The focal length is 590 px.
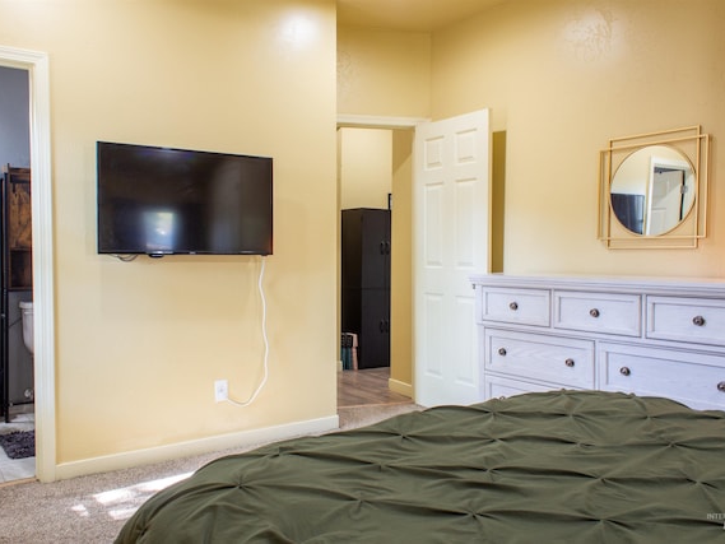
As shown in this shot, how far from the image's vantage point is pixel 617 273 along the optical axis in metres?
3.35

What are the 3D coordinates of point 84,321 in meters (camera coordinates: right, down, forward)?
(-1.42, 0.25, 3.00)

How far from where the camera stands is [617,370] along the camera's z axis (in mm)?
2822

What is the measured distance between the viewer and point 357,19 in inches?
169

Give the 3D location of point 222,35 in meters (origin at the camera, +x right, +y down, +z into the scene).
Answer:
(-0.81, -1.37, 3.40)

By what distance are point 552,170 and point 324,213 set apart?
1475 mm

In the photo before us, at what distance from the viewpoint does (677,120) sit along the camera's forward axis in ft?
10.2

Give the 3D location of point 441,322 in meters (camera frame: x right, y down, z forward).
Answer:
(0.58, 0.37, 4.33)

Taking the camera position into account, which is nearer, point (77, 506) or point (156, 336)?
point (77, 506)

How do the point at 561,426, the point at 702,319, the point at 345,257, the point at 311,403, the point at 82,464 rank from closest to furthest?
the point at 561,426 → the point at 702,319 → the point at 82,464 → the point at 311,403 → the point at 345,257

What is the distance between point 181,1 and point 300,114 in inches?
35.7

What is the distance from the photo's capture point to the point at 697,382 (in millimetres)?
2524

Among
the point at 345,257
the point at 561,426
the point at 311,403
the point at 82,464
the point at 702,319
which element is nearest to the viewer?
the point at 561,426

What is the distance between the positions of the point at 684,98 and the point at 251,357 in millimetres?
2780

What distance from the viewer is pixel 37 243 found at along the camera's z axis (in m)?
2.89

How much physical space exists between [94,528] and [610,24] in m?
3.67

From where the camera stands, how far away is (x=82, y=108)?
117 inches

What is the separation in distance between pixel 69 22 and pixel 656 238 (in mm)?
3236

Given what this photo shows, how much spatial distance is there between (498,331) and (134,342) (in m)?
2.02

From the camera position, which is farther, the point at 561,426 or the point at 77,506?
the point at 77,506

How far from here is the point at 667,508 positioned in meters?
1.00

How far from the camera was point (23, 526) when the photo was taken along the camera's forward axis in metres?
2.44

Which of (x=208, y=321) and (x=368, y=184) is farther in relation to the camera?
(x=368, y=184)
